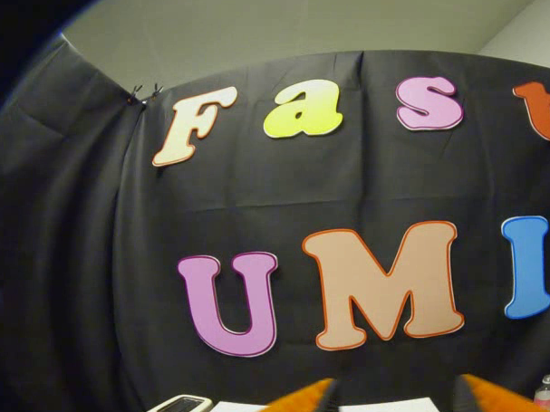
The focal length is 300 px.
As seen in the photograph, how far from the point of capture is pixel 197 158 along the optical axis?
33.66 inches

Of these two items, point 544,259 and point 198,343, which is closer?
point 544,259

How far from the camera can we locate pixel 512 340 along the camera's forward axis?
43.0 cm

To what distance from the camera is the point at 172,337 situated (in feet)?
2.376

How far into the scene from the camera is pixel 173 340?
72.1cm

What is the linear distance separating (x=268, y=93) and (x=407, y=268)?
706 mm

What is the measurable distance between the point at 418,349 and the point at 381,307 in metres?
0.143

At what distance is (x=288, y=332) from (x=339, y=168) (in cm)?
46.0

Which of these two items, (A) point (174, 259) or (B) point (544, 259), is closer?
(B) point (544, 259)

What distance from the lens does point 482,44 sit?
1312 millimetres

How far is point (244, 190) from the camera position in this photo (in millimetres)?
764

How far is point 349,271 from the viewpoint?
1.988ft

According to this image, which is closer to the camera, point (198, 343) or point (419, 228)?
point (419, 228)

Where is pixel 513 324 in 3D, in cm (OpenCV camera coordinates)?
(52.8, 30.8, 44.2)

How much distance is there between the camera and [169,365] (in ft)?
2.310

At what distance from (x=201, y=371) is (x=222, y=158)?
66.3 cm

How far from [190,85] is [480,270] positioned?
1.182 m

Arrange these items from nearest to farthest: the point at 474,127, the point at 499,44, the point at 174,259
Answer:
the point at 474,127 < the point at 174,259 < the point at 499,44

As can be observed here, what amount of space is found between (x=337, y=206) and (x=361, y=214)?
2.35 inches

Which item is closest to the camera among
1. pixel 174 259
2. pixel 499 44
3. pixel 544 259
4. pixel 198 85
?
pixel 544 259

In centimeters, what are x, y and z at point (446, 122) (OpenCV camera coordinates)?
(43.0, -27.7, 65.7)

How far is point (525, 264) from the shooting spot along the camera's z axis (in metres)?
0.458

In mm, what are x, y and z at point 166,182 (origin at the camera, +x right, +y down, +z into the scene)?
(-349, -92, 866)
